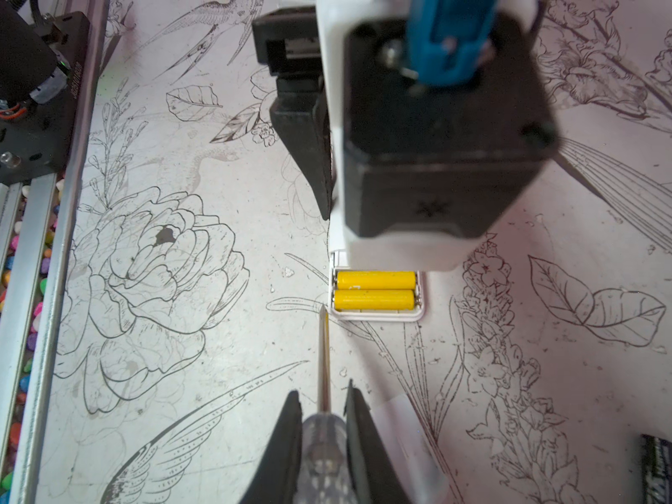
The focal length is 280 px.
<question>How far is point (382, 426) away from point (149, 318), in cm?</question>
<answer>About 15.1 centimeters.</answer>
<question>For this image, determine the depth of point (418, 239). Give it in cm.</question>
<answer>About 6.0 centimeters.</answer>
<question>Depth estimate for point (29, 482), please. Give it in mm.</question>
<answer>I'd estimate 148 millimeters.</answer>
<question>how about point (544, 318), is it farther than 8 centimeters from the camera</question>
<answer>Yes</answer>
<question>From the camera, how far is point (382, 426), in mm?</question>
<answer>Maybe 146 millimeters.</answer>
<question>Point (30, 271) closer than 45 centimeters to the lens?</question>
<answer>Yes</answer>
